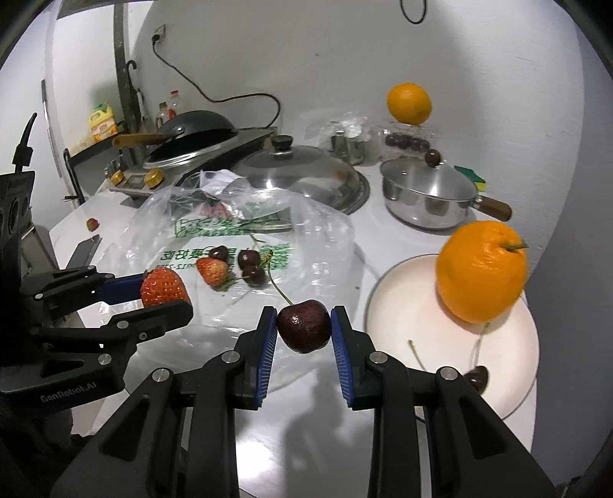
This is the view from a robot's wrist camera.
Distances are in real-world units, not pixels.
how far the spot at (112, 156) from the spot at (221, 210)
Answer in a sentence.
They're about 120.4 cm apart.
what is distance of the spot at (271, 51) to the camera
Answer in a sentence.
The camera is 50.9 cm from the spot at (271, 51).
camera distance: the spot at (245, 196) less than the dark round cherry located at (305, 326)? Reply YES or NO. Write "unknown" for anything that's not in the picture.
NO
